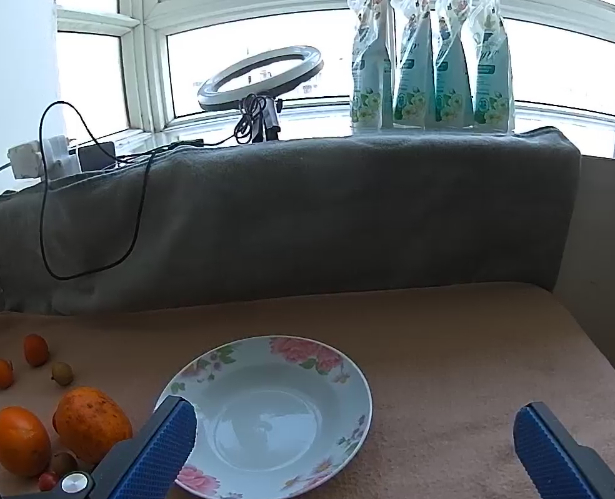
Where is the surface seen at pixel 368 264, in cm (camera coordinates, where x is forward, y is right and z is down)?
(43.3, 6.9, 1.7)

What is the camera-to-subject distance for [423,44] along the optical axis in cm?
48.2

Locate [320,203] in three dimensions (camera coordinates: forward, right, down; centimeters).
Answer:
(40.1, 1.4, -4.8)

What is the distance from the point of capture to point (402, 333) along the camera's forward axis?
15.15 inches

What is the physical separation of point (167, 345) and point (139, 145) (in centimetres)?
79.4

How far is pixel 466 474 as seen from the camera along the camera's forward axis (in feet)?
0.733

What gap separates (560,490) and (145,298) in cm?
45.7

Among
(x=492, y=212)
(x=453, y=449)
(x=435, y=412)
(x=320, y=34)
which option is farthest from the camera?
(x=320, y=34)

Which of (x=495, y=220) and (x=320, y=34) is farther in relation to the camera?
(x=320, y=34)

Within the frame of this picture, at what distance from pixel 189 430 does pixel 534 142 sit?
0.434m

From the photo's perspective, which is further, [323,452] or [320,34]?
[320,34]

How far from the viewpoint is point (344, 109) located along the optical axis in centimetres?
108.0

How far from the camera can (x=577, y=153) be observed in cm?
35.5

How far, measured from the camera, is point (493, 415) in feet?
0.884

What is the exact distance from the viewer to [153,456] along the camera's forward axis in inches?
3.20

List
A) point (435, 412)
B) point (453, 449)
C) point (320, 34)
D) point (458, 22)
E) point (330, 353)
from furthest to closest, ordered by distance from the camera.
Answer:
point (320, 34) → point (458, 22) → point (330, 353) → point (435, 412) → point (453, 449)

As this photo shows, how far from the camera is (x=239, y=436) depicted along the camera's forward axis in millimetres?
285

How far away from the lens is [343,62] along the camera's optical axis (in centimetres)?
107.6

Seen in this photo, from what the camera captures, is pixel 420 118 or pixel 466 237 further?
pixel 420 118

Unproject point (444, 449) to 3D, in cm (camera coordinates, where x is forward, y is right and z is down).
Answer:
(24.9, 10.1, 15.0)

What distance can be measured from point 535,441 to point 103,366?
0.442m

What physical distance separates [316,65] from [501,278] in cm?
47.9

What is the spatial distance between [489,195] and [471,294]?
12.1 cm
